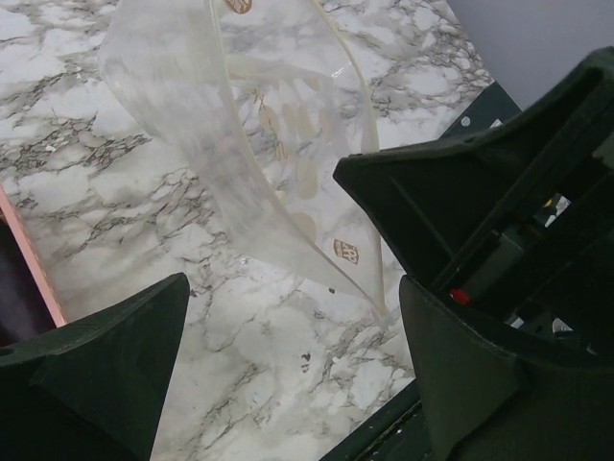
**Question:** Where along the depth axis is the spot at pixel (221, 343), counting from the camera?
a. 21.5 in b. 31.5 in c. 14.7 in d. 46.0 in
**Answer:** c

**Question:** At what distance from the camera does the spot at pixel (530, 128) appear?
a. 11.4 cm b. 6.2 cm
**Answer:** a

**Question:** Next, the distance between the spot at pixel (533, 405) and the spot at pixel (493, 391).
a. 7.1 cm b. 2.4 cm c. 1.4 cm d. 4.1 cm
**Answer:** c

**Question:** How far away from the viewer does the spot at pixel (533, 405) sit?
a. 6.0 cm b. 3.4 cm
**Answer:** a

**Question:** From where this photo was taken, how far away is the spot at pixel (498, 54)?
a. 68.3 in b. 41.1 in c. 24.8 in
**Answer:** c

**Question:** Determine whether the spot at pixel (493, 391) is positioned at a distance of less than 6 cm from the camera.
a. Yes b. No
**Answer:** b

